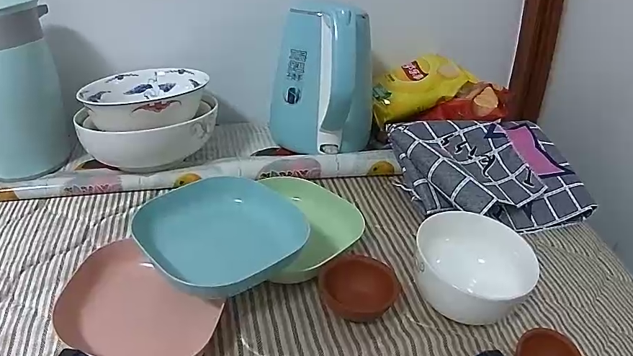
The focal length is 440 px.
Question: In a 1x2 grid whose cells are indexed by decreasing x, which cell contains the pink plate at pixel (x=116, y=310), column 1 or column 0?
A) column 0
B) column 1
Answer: B)

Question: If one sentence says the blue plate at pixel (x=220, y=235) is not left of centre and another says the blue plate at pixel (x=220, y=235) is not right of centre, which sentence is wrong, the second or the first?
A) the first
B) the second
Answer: A)

